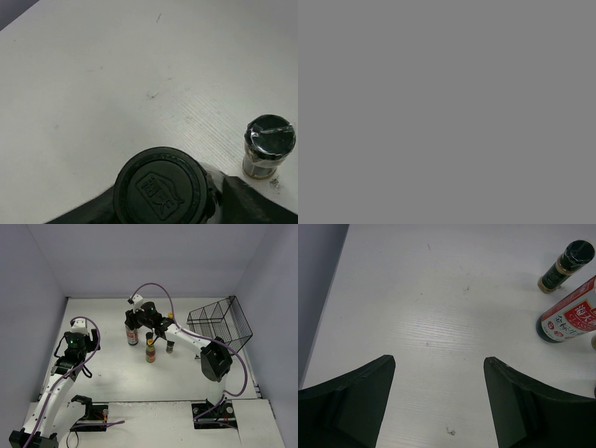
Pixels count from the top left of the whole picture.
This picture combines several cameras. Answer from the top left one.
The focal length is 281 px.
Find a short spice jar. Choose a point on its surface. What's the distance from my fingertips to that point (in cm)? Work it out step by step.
Where the fingertips would meet: pixel (180, 181), depth: about 14.9 cm
Short spice jar: pixel (269, 146), depth: about 23.1 cm
Ahead = object depth - fingertip depth = 23.1 - 14.9 = 8.2 cm
Right of the fingertips: about 7.4 cm
Down from the fingertips: about -1.7 cm
Straight-line distance = sqrt(ahead^2 + right^2 + down^2) = sqrt(8.2^2 + 7.4^2 + (-1.7)^2) = 11.2 cm
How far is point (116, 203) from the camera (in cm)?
9.3
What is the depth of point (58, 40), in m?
0.434
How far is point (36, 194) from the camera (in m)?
0.357
